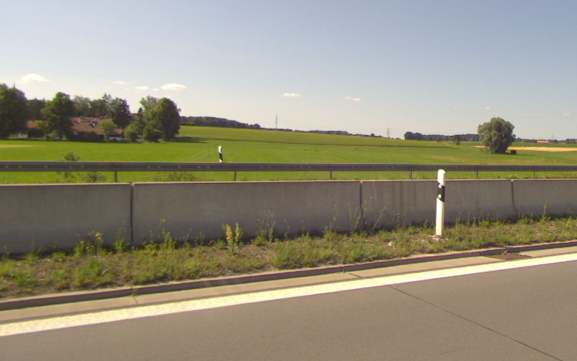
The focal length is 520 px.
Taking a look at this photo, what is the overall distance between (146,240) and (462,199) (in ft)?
18.3

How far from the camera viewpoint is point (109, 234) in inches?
274

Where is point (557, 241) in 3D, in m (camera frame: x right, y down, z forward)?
(4.61, 1.03, 8.41)

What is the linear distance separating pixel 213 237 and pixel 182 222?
474mm

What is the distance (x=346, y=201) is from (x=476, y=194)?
289 cm

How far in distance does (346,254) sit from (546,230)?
412cm

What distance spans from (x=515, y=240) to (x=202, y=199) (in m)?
5.01

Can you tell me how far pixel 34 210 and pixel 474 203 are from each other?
707cm

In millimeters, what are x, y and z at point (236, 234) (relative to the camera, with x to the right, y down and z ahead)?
(-697, 714, 7402)

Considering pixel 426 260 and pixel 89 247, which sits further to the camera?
pixel 426 260

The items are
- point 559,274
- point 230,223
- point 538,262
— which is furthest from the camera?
point 230,223

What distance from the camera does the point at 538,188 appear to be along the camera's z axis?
10197 mm

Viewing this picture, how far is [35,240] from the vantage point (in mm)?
6658

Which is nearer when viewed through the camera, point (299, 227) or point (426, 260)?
point (426, 260)

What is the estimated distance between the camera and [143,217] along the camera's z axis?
725 centimetres

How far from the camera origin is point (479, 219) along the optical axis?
9005 millimetres

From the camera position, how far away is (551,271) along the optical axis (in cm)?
608

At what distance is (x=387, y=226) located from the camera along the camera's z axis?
8.18m

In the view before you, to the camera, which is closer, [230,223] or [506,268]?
[506,268]

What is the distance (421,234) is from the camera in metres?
8.01

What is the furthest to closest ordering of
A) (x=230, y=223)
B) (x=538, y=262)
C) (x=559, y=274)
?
(x=230, y=223)
(x=538, y=262)
(x=559, y=274)

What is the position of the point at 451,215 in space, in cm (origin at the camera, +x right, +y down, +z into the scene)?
(277, 58, 853)

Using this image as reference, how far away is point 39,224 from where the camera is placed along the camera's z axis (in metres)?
6.78
